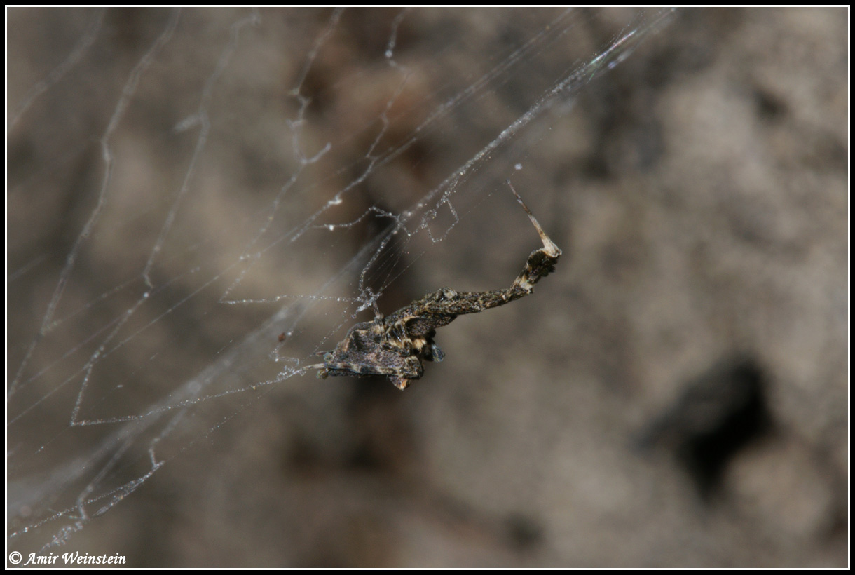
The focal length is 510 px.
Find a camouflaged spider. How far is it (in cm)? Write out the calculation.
Position in the image: (423, 322)
Edge pixels: (324, 378), (560, 249)
Size in pixels = sqrt((560 - 324)**2 + (378 - 249)**2) = 269 px
Physical size ~ 1.1 cm
Distance from the camera = focal length * physical size / size in pixels = 510 * 1.1 / 269 = 2.1 cm
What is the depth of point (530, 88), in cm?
2.7
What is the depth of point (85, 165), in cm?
3.1
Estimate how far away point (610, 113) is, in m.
0.03
